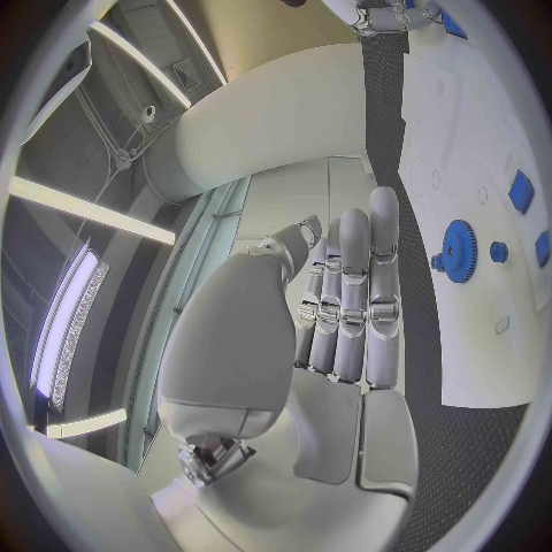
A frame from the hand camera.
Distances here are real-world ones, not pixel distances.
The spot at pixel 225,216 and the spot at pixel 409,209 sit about 6.8 feet from each other.
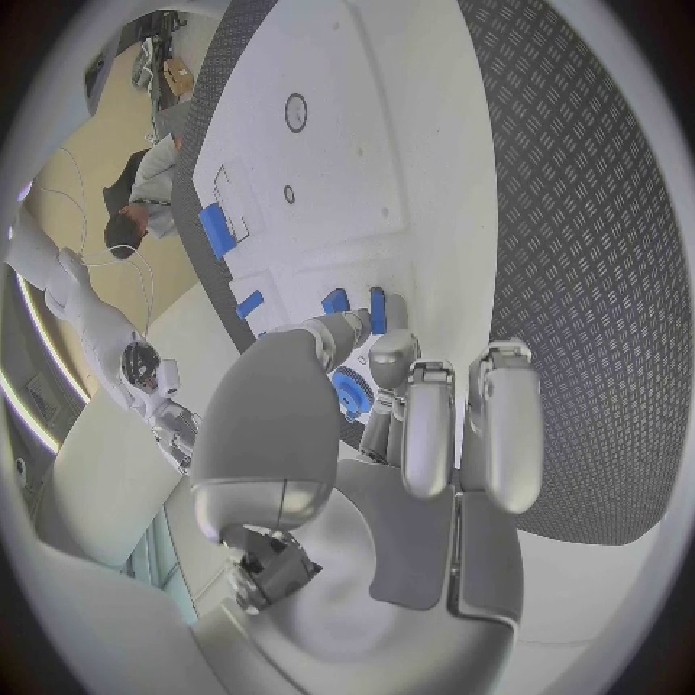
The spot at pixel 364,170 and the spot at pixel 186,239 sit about 2.1 feet from each other.
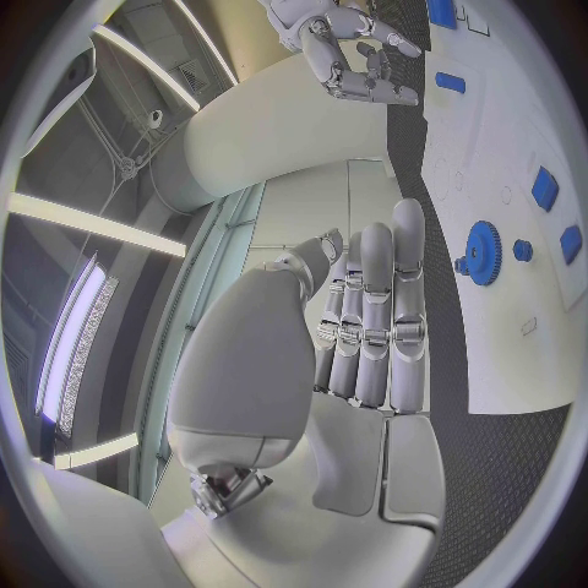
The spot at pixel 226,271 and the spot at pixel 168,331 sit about 2.6 feet from each other.
